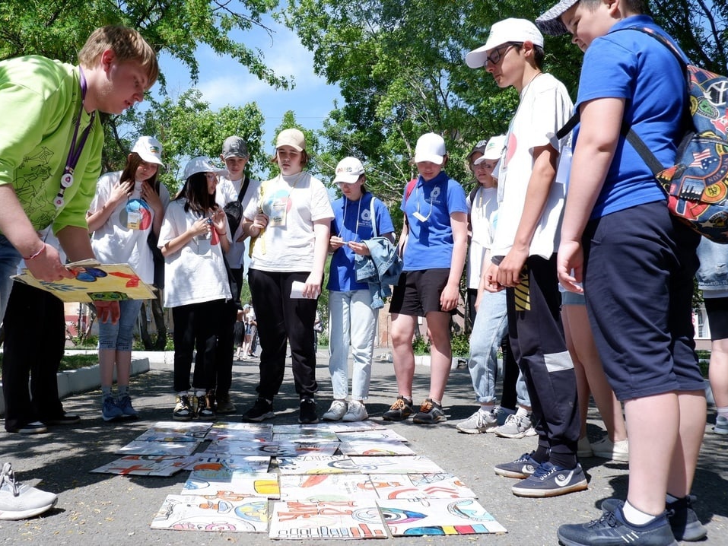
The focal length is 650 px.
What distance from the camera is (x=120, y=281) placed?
2920 millimetres

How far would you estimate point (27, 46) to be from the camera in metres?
7.99

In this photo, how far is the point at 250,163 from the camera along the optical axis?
2069 cm

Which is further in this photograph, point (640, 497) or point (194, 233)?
point (194, 233)

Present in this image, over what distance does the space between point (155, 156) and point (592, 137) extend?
353cm

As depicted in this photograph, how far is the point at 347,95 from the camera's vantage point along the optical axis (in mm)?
23551

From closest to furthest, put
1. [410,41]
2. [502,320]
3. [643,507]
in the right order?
1. [643,507]
2. [502,320]
3. [410,41]

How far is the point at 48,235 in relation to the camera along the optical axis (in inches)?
181

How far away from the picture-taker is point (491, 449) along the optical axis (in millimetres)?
4005

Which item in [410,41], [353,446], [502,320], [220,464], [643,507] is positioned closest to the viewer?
[643,507]

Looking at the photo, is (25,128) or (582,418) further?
(582,418)

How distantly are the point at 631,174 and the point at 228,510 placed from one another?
1.96 m

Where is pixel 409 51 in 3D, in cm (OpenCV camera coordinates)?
(110, -540, 1588)

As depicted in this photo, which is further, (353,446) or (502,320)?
(502,320)

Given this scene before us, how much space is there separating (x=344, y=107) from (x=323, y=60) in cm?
186

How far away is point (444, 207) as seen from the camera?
204 inches

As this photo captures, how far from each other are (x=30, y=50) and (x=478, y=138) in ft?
33.0

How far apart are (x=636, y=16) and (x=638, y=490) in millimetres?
1750

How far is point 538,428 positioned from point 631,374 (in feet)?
3.25

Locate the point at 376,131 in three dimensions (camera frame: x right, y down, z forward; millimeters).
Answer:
(417, -5070, 23207)

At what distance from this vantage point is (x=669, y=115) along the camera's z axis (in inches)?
94.7

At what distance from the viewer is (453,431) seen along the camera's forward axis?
15.2 feet

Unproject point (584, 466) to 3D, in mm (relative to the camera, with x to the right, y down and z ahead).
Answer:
(1177, 1038, 3565)
